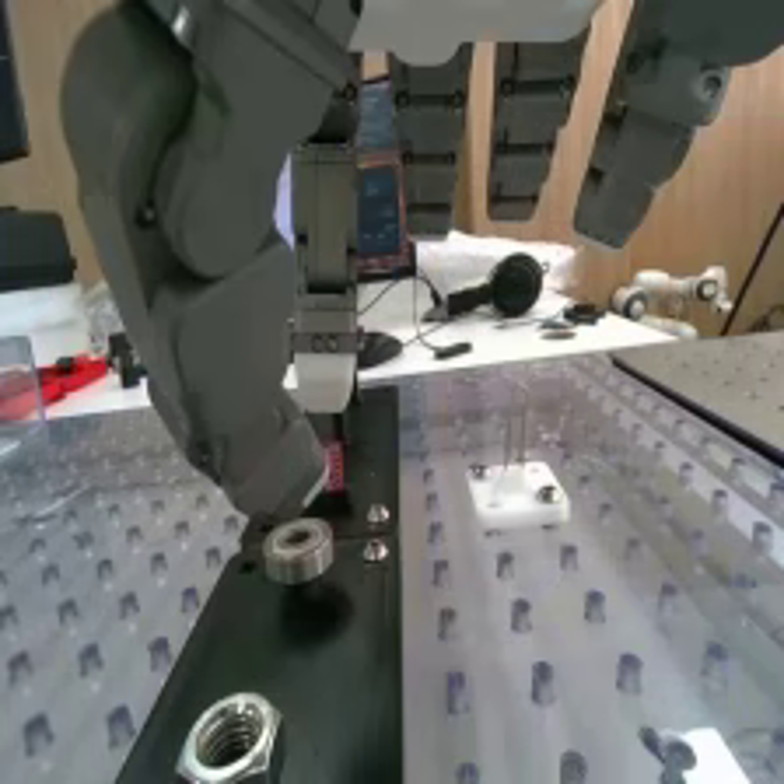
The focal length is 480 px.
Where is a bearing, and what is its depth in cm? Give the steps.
Pixel: (299, 551)
Opposite edges: (264, 551), (330, 551)
Span in pixels = 330 - 264 = 66 px
Actual span ~ 2.2 cm
Depth = focal length * actual span / span in pixels = 480 * 2.2 / 66 = 16.0 cm
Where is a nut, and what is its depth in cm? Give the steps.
Pixel: (229, 740)
Opposite edges: (187, 738), (278, 738)
Span in pixels = 278 - 187 = 91 px
Actual span ~ 1.8 cm
Depth = focal length * actual span / span in pixels = 480 * 1.8 / 91 = 9.5 cm
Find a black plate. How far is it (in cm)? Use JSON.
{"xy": [355, 684], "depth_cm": 12.9}
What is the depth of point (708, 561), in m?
0.17
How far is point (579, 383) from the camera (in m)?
0.36
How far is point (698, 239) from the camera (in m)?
2.53
